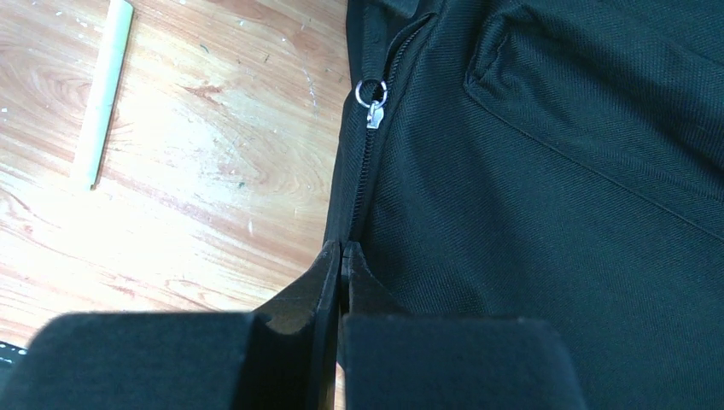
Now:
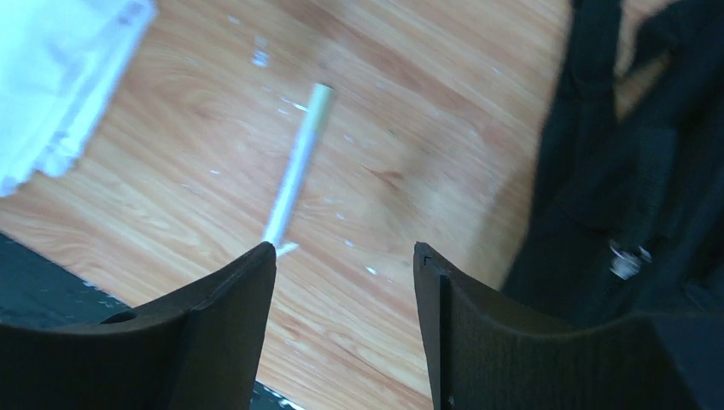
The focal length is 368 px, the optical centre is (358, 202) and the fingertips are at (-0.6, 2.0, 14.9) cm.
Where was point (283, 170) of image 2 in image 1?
[86, 98]
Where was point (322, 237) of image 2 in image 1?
[143, 168]
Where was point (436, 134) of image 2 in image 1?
[247, 44]
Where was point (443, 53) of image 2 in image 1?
out of view
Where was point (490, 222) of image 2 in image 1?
[317, 126]
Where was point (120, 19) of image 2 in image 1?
out of view
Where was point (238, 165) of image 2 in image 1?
[34, 99]
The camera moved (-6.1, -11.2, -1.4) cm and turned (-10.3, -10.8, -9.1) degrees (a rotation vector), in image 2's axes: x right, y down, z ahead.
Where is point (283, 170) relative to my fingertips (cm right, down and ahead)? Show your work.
Match in image 1: (86, 98)
Lens distortion: small
Without the rotation = (86, 98) rotated by (10.3, 10.8, 9.1) degrees = (189, 2)
Disparity in y = 2 − 170 = -168 px
Pixels from centre = 2 − 202 = -200 px
Depth = (focal length × move down − pixels from centre × move ahead) ÷ disparity = (368 × (-11.2) − (-200) × (-1.4)) ÷ (-168) = (-4121.6 − 280) ÷ (-168) = -4401.6 ÷ (-168) = 26.2 cm
Right of the camera = (x − centre x) × depth ÷ focal length = (283 − 358) × 26.2 ÷ 368 = -5.3 cm
Down from the camera = (y − centre y) × depth ÷ focal length = (170 − 202) × 26.2 ÷ 368 = -2.3 cm
From the fingertips = (right, down, depth) − fingertips = (-5.3, -2.3, 26.2) − (-0.6, 2.0, 14.9) = (-4.7, -4.3, 11.3) cm
Between the fingers? no
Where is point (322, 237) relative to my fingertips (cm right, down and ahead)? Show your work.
Match in image 1: (143, 168)
Lens distortion: small
Without the rotation = (143, 168) rotated by (10.3, 10.8, 9.1) degrees = (234, 78)
Disparity in y = 78 − 237 = -159 px
Pixels from centre = 78 − 202 = -124 px
Depth = (focal length × move down − pixels from centre × move ahead) ÷ disparity = (368 × (-11.2) − (-124) × (-1.4)) ÷ (-159) = (-4121.6 − 173.6) ÷ (-159) = -4295.2 ÷ (-159) = 27.0 cm
Right of the camera = (x − centre x) × depth ÷ focal length = (322 − 358) × 27.0 ÷ 368 = -2.6 cm
Down from the camera = (y − centre y) × depth ÷ focal length = (237 − 202) × 27.0 ÷ 368 = 2.6 cm
From the fingertips = (right, down, depth) − fingertips = (-2.6, 2.6, 27.0) − (-0.6, 2.0, 14.9) = (-2.0, 0.6, 12.1) cm
Between the fingers? no
